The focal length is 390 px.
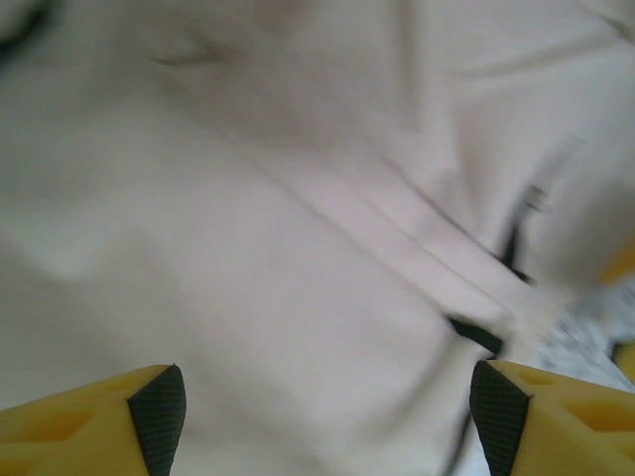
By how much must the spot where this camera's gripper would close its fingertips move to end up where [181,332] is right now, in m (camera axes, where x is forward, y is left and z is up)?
(0.092, 0.069, -0.011)

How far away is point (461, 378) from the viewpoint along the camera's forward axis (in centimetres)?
23.3

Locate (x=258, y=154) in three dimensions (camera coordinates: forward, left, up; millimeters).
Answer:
(188, 30, 41)

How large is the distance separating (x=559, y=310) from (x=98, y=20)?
1.112 ft

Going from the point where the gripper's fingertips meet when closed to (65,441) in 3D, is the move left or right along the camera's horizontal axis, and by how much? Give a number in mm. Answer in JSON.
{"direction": "left", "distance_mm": 42}

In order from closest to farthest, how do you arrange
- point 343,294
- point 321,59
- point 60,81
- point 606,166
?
point 60,81 < point 321,59 < point 343,294 < point 606,166

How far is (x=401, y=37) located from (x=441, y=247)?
0.378 feet

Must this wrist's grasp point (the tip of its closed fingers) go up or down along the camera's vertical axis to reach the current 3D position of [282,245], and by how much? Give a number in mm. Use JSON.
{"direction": "up", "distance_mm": 31}

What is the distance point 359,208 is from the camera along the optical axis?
20.1 centimetres

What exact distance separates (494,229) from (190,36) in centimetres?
20.4

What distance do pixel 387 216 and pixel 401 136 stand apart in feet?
0.140

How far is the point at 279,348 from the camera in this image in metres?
0.206

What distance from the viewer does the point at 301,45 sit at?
0.185 m

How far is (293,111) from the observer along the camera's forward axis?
185mm

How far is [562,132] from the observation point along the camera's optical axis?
0.879ft

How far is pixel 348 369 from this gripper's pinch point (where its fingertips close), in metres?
0.135

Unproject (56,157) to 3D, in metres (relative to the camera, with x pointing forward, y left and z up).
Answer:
(0.161, 0.112, 0.034)

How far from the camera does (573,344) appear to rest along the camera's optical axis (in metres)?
0.302

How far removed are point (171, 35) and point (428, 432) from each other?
0.871 ft

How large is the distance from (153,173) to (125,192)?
0.015 metres

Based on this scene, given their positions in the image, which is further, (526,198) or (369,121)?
(526,198)

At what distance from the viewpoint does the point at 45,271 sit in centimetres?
16.3

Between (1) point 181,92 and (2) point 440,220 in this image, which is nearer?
(1) point 181,92

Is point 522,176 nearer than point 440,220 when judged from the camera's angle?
No

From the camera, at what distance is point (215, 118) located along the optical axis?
0.180 meters

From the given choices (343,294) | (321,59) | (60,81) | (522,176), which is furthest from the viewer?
(522,176)

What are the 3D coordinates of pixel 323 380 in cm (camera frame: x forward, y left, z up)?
(21.8, -0.2, -8.0)
